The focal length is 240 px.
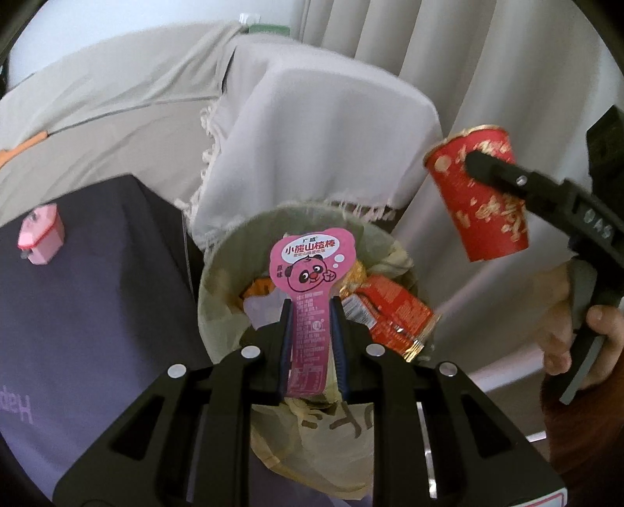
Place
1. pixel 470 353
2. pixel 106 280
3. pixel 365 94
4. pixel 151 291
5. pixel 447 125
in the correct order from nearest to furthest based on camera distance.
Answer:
pixel 106 280 → pixel 151 291 → pixel 365 94 → pixel 447 125 → pixel 470 353

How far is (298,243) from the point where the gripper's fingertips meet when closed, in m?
0.038

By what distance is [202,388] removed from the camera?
2.38 inches

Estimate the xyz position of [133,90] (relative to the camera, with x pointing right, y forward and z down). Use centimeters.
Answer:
(-56.5, 47.8, -50.7)

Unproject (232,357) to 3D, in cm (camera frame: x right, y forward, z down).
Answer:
(-2.6, 7.2, 3.7)

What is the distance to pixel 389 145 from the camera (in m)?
0.324

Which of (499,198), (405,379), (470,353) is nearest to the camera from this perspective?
(405,379)

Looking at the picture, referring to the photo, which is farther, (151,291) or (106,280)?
(151,291)

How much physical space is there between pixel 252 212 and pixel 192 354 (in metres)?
0.181

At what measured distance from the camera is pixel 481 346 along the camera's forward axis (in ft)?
1.067

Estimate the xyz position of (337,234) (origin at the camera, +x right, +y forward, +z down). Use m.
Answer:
(0.016, 0.132, -0.008)

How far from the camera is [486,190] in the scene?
0.115 meters

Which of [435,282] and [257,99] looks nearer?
[257,99]

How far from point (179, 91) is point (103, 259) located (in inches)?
27.24

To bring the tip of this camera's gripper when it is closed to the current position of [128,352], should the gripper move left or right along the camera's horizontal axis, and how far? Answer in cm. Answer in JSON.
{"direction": "left", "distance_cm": 12.8}

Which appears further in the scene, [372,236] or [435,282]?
[435,282]

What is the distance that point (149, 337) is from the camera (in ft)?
0.474

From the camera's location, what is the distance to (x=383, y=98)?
0.259m

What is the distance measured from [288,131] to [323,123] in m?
0.045

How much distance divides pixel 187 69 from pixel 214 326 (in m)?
0.791

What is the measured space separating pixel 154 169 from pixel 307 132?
263mm

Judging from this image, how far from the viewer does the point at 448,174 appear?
0.134 metres

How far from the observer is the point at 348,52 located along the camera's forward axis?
0.455 metres

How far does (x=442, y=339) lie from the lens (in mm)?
402

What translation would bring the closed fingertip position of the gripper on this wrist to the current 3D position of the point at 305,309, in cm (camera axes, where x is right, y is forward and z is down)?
(-0.2, -2.0, -0.6)

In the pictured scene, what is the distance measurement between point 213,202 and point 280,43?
16.70 inches

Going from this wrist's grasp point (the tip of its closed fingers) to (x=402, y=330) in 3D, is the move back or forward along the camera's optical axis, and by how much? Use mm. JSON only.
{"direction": "forward", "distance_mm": 45}
